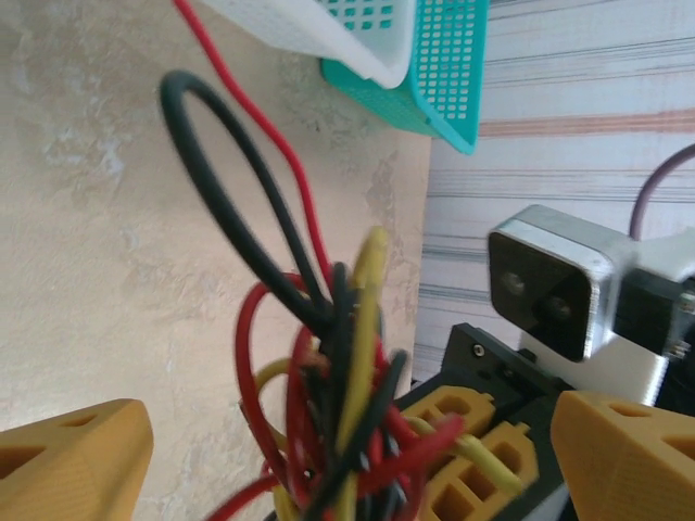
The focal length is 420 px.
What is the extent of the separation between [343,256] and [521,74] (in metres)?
0.501

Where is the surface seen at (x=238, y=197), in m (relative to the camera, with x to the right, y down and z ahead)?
(-0.079, -0.046, 0.321)

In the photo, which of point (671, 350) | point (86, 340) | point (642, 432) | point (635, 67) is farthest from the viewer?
point (635, 67)

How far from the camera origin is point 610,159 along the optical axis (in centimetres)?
66.6

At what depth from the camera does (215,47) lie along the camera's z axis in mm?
286

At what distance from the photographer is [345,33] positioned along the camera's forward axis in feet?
0.759

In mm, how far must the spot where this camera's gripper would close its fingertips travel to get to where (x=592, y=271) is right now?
82

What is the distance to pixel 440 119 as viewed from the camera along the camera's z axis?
400 mm

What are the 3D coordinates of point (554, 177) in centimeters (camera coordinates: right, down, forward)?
(35.3, -13.4, 70.4)

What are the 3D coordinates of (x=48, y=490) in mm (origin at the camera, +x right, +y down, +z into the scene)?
(-45, 36, 64)

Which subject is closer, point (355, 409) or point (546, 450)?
point (355, 409)

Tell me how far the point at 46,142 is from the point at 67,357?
0.109 meters

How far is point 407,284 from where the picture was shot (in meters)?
0.686

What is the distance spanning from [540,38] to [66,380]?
80.9 cm

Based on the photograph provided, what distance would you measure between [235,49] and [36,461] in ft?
0.984

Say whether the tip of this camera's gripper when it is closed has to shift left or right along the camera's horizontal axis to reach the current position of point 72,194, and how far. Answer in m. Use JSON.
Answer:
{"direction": "left", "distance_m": 0.139}

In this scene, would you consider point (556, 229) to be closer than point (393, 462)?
No

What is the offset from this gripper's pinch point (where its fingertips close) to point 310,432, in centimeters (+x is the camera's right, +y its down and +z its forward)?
(-0.9, 0.7, 0.6)

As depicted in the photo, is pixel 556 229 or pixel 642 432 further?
pixel 556 229

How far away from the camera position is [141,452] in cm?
9.1

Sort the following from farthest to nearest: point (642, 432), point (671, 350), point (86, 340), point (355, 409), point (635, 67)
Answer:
point (635, 67) → point (86, 340) → point (671, 350) → point (355, 409) → point (642, 432)

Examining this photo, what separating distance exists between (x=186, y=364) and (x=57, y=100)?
17.6cm

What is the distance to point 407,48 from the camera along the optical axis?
311 millimetres

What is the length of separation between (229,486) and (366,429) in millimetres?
308

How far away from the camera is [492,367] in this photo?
6.79 inches

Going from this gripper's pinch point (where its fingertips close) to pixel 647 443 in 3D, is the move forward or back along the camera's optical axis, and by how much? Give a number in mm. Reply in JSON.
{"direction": "back", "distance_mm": 27}

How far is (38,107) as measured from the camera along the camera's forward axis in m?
0.196
